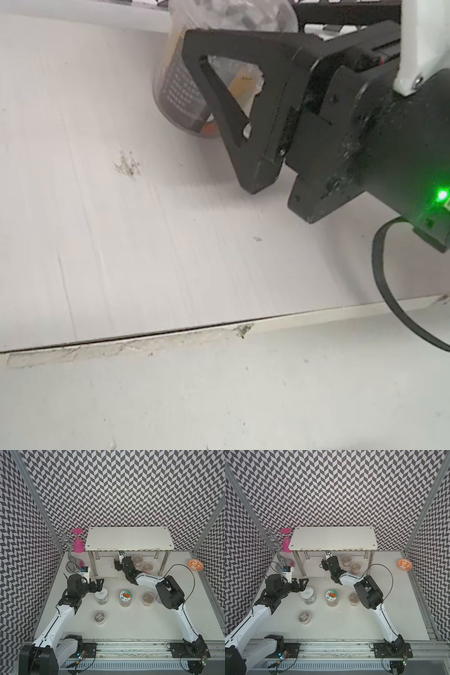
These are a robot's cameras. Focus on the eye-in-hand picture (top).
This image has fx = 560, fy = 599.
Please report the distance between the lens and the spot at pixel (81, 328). 233mm
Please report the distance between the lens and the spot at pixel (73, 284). 243mm
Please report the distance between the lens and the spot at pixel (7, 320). 219mm
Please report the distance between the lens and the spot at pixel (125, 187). 288mm
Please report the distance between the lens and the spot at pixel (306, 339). 374mm
